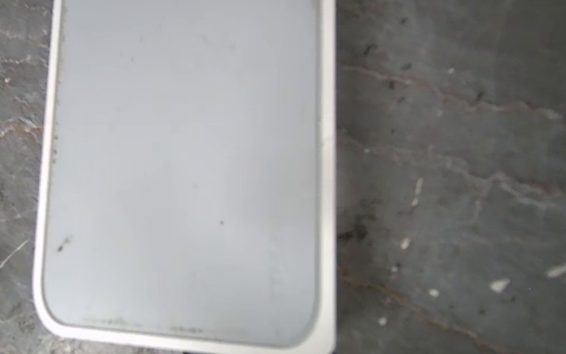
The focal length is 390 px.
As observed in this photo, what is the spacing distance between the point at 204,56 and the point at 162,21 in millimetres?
14

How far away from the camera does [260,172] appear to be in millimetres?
81

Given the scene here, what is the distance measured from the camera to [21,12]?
0.123 meters

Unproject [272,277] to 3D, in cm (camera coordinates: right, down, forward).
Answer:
(-0.3, 1.9, 7.7)

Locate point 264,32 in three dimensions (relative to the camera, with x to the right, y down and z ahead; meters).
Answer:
(-0.005, -0.029, 0.087)

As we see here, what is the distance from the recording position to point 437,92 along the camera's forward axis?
10.4cm

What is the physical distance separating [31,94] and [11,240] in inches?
1.80

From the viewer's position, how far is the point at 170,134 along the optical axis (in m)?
0.085

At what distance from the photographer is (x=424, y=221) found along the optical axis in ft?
0.322

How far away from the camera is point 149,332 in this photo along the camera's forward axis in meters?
0.077

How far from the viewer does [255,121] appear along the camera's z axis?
0.275ft

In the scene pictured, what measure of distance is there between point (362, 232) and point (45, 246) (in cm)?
7.7

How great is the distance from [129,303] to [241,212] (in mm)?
31

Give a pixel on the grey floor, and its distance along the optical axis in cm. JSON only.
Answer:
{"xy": [509, 165], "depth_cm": 9.9}

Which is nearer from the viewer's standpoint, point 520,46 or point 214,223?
point 214,223

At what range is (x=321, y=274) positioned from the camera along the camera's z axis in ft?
0.248

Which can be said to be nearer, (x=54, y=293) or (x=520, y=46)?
(x=54, y=293)
